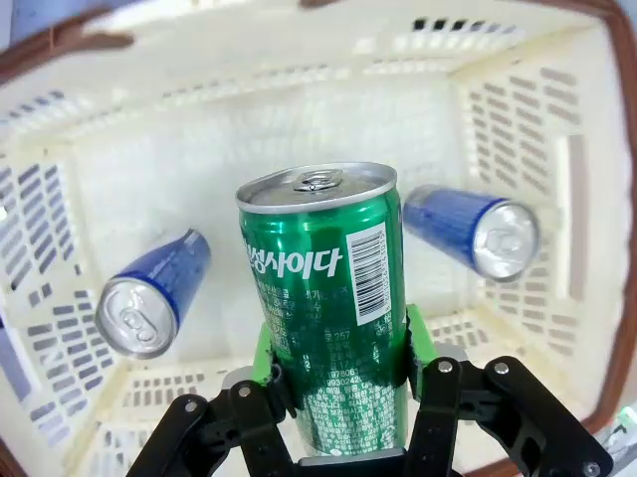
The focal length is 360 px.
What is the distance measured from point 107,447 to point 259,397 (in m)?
0.213

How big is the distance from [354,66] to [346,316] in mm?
199

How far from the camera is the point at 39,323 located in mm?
203

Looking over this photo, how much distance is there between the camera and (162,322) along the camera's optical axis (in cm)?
18.5

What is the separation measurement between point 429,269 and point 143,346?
255mm

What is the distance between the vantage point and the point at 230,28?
0.121 m

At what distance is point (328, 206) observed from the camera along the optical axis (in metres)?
0.095

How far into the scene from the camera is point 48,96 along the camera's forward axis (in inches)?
5.20

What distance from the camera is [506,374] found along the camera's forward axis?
0.311 ft

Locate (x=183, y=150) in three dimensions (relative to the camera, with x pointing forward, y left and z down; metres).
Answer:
(0.286, 0.115, -0.080)

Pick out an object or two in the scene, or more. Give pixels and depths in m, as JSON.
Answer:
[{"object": "slim green metal can", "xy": [327, 299], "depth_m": 0.103}]

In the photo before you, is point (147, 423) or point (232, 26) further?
point (147, 423)

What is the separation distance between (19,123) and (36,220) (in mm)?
93

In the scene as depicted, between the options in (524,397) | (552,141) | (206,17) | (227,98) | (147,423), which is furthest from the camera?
(227,98)

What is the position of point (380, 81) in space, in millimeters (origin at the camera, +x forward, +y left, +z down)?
(287, -53, -140)

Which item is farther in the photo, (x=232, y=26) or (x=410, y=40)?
(x=410, y=40)

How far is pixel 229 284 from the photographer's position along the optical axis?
0.317 m

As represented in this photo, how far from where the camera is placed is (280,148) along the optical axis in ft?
0.966
